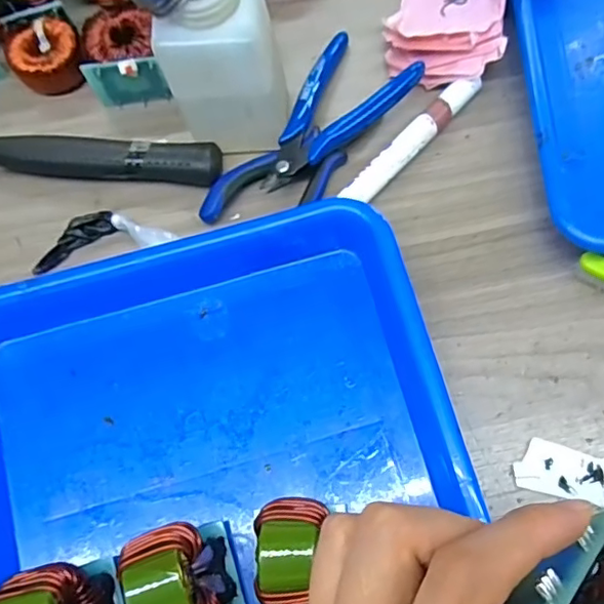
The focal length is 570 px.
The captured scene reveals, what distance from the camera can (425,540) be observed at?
0.119 metres

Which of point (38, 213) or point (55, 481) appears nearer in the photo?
point (55, 481)

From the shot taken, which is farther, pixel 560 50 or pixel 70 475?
pixel 560 50

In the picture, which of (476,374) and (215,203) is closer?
(476,374)

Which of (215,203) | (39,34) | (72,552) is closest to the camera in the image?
(72,552)

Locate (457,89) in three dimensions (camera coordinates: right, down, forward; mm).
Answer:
(99, -127, 366)

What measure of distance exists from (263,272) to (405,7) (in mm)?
205

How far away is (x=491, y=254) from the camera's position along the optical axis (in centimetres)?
32.9

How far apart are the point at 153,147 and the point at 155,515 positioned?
0.210 meters

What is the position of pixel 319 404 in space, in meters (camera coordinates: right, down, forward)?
(0.011, 0.058, 0.307)

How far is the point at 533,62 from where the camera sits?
1.140 feet

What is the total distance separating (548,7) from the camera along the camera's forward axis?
0.387 metres

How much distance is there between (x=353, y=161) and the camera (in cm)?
36.7

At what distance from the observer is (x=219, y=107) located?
34.6cm

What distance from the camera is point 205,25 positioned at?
310 mm

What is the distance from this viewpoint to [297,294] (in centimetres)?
33.5

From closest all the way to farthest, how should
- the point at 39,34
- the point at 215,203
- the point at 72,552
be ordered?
the point at 72,552 < the point at 215,203 < the point at 39,34

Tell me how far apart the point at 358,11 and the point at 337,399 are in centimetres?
27.0

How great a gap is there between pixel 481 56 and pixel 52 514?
35.2cm

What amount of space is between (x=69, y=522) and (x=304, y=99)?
0.274 meters

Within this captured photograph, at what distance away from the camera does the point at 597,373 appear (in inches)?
11.48

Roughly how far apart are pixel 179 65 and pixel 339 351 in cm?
16.2

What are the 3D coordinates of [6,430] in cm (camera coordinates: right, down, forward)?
(-15.4, 7.3, 32.9)
